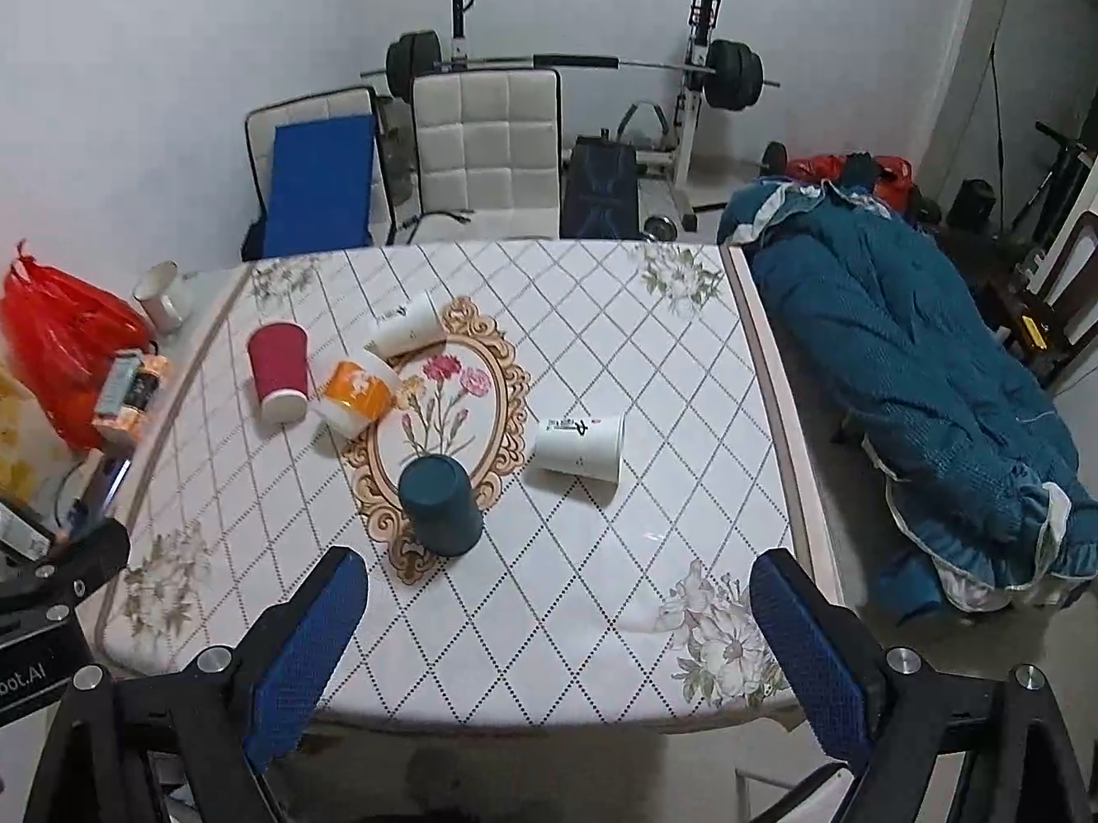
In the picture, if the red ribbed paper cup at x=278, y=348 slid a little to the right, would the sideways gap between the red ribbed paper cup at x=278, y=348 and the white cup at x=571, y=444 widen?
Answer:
no
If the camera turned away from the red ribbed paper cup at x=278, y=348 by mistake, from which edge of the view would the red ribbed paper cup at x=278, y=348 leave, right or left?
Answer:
left
